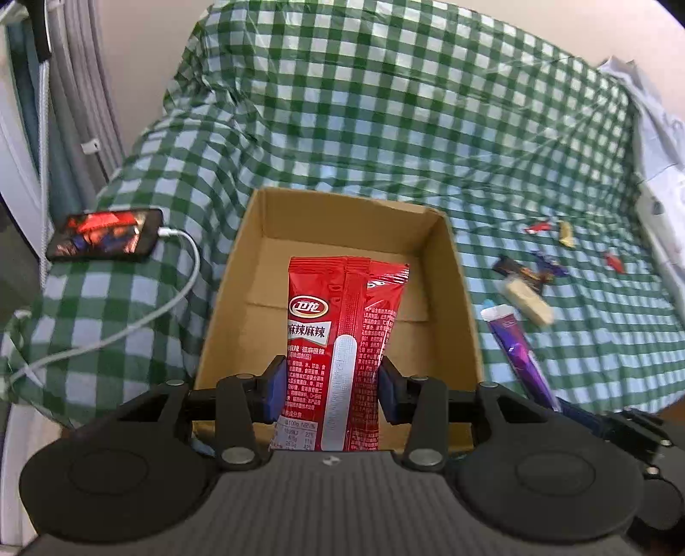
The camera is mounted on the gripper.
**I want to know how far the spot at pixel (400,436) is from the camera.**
About 33.7 centimeters from the camera.

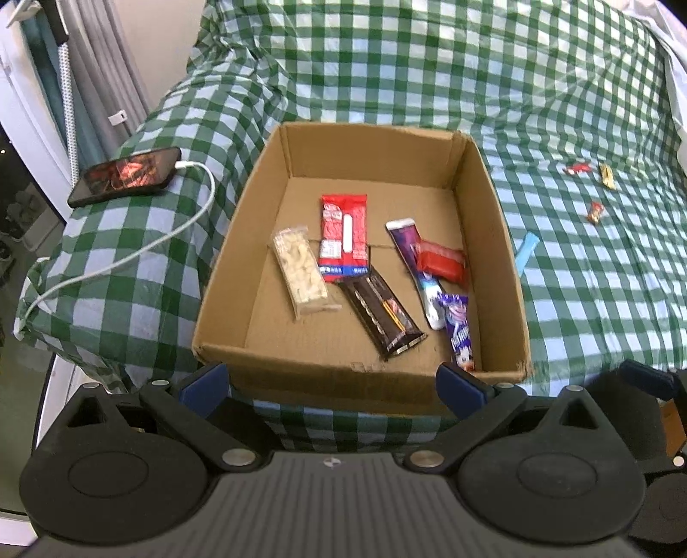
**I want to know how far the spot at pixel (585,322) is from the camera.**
About 34.3 centimeters from the camera.

